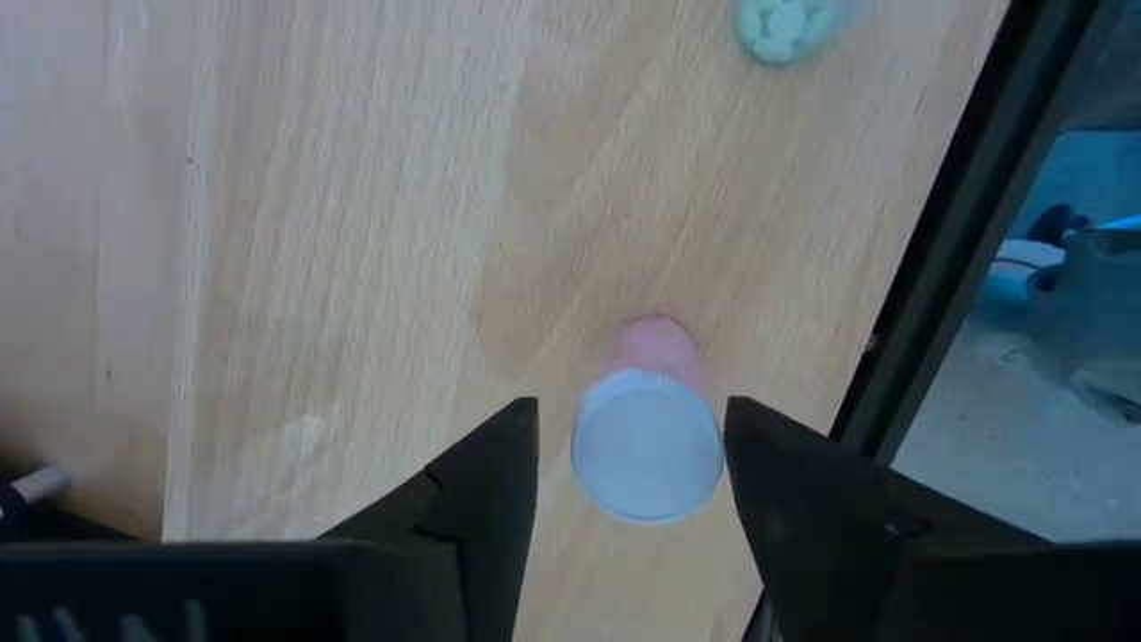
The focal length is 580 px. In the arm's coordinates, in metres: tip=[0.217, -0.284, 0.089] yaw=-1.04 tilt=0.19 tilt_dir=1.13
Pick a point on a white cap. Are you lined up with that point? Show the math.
White cap: pixel (648, 453)
Going straight down, the gripper lands at: (629, 427)
Offset right in the picture ≈ 0.003 m
Offset up in the picture ≈ -0.001 m
Picture right, in the arm's axes = (cos(yaw), sin(yaw)) = (cos(-1.04), sin(-1.04)) = (0.506, -0.862)
Picture up, in the arm's axes = (-sin(yaw), cos(yaw)) = (0.862, 0.506)
Move = offset right × picture right + offset up × picture up = 0.003 × (0.506, -0.862) + (-0.001) × (0.862, 0.506) = (0.001, -0.003) m
Goal = tip + move = (0.217, -0.284) + (0.001, -0.003) = (0.218, -0.287) m
Length of the move = √(0.001² + (-0.003)²) = 0.003 m
Lined up (within 0.02 m)? 0.003 < 0.02, so yes
